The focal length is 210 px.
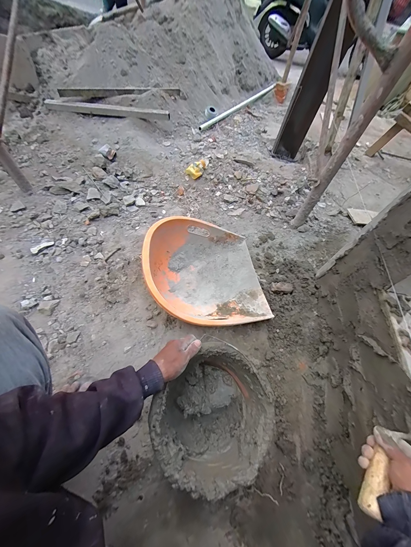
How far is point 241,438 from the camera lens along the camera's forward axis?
0.45m

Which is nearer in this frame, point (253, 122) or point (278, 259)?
point (278, 259)

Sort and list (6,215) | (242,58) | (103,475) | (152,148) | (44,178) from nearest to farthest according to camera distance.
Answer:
(103,475) → (6,215) → (44,178) → (152,148) → (242,58)

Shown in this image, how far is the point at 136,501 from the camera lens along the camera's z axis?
0.46 m

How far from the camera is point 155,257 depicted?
718mm

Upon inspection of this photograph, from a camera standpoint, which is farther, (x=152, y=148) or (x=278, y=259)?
(x=152, y=148)

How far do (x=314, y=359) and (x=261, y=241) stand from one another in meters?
0.49

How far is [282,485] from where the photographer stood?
49.8 centimetres

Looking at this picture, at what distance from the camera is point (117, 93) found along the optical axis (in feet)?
3.97

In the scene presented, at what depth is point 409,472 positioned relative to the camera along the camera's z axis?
293mm

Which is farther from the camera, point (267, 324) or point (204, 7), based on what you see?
point (204, 7)

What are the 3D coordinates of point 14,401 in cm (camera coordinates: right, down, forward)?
(-23.2, 15.6, 25.7)

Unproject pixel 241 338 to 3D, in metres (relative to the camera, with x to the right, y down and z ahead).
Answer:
(0.113, 0.206, 0.671)

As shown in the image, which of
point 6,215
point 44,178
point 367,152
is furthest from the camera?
point 367,152

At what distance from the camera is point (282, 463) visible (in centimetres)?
51.9

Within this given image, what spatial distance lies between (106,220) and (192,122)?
95.8cm

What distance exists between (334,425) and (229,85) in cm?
222.4

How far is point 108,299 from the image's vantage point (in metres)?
0.69

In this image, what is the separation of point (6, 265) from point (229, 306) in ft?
2.54

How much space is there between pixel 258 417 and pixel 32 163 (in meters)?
1.46

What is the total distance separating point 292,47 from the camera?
66.42 inches

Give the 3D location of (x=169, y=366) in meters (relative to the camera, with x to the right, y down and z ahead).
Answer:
(-0.066, 0.171, 0.392)

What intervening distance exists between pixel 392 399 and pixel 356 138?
0.68 meters
